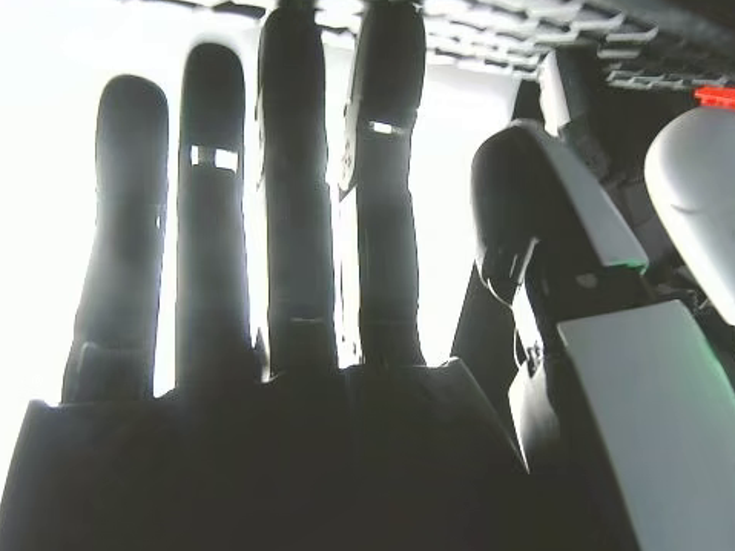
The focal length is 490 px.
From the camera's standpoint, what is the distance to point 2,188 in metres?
0.313

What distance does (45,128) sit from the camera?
31.1cm

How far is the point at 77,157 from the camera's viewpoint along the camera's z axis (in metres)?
0.327

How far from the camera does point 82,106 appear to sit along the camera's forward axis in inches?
12.39

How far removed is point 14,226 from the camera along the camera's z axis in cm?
32.4
